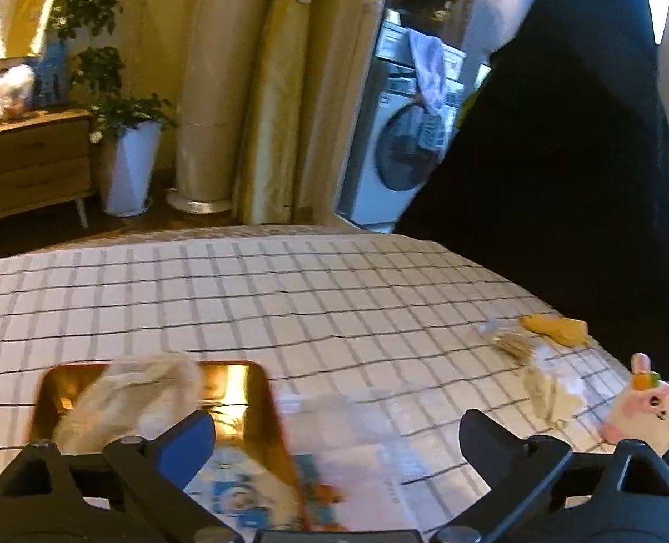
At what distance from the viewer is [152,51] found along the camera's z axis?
1396mm

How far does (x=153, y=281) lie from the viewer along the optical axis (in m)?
0.474

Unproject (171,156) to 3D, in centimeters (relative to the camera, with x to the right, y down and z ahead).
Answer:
(-72.3, -52.6, 171.7)

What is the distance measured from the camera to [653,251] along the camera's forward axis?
24.27 inches

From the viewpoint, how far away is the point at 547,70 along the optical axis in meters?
0.673

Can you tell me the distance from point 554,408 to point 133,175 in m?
1.597

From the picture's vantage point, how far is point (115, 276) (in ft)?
1.533

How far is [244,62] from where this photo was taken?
1444 mm

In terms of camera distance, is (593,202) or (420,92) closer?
(593,202)

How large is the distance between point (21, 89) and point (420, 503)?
1.731 metres

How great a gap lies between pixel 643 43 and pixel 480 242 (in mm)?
560

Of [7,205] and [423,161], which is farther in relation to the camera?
[423,161]

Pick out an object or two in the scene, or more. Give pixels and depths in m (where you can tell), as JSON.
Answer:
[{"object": "checked tablecloth", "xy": [286, 301], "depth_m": 0.492}, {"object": "crumpled clear plastic bag", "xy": [342, 412]}, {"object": "cream gauze cloth", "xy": [131, 396], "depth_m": 0.250}]

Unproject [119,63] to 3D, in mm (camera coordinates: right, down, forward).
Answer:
(-840, -845, 1337)

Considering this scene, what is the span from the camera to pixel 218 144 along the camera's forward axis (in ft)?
5.166

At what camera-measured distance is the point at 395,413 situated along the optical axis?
370mm

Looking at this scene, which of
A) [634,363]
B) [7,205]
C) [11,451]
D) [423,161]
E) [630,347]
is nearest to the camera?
[11,451]

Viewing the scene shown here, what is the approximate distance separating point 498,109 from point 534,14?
0.257 meters
